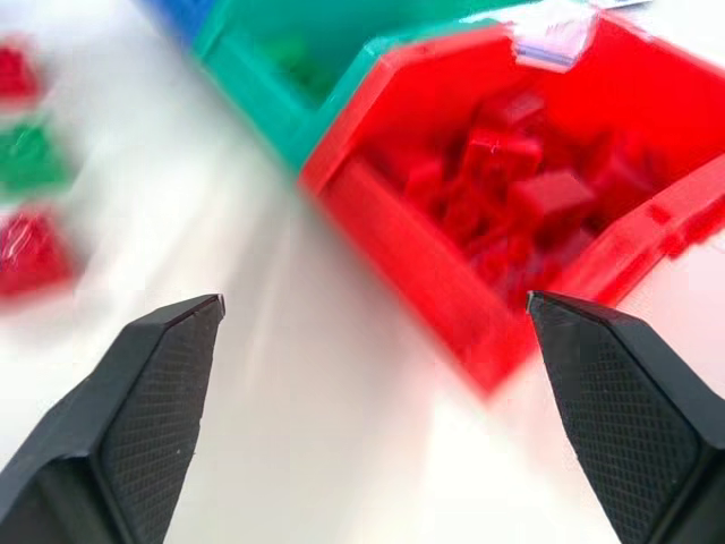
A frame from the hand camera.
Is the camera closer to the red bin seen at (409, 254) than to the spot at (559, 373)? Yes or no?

No.

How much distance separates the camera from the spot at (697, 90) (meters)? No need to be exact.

0.21 m or so.

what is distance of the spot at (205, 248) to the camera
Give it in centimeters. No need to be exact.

About 21 cm.

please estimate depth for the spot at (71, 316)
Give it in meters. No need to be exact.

Roughly 0.18 m from the viewpoint.

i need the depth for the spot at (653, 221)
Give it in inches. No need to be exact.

That's 6 in.

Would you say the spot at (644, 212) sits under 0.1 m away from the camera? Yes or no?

No.

